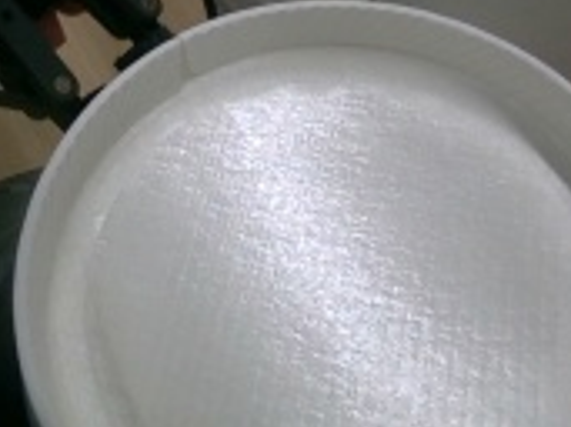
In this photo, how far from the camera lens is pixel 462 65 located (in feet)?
0.297

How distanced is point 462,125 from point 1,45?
15.8 cm

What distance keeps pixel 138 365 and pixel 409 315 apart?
29 mm

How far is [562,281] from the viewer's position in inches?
3.18

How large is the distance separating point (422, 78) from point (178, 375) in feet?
0.153

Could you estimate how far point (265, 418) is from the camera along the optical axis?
0.073 meters

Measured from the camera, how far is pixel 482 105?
9.0cm

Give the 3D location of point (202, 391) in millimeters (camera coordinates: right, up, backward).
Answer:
(-8, -18, -74)

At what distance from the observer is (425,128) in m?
0.088

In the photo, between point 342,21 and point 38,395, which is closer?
point 38,395

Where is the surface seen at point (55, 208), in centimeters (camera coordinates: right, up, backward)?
(-2.5, 0.1, -7.8)

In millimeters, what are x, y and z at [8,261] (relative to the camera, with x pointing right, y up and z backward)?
(-29, -5, -76)

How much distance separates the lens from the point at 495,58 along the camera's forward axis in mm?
88

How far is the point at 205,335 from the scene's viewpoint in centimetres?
7.6

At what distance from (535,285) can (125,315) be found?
4.4cm

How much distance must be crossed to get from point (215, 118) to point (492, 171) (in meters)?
0.034

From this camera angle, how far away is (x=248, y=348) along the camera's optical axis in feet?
0.248

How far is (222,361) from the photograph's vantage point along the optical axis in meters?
0.075
